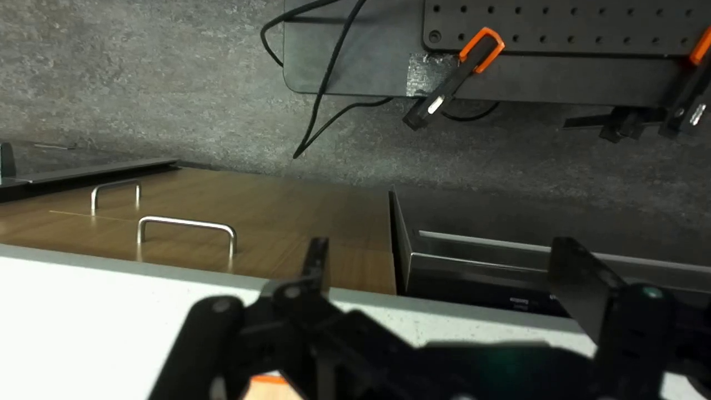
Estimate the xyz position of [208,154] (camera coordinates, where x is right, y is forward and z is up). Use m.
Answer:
(-0.470, 1.284, 0.145)

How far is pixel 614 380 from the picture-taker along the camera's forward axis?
0.243 feet

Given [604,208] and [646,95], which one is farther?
[604,208]

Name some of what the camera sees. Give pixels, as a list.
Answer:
- towel (271, 389)

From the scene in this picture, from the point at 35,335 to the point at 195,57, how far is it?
107.5 centimetres

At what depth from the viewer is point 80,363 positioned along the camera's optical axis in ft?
1.134

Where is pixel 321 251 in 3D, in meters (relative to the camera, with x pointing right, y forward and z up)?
(-0.013, 0.145, -0.018)

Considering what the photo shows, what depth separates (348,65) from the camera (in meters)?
0.422

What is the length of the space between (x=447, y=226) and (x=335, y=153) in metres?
0.784

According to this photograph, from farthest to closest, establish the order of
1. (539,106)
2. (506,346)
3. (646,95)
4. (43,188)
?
(539,106)
(43,188)
(646,95)
(506,346)

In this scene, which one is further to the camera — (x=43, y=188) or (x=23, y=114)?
(x=23, y=114)

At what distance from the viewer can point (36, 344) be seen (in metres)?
0.345

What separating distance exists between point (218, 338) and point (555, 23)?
41.9 cm

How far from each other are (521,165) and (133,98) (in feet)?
3.962

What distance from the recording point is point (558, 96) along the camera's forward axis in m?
0.408

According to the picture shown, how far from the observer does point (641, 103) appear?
1.320 ft

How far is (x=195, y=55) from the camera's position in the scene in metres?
1.239

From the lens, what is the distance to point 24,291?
338 millimetres
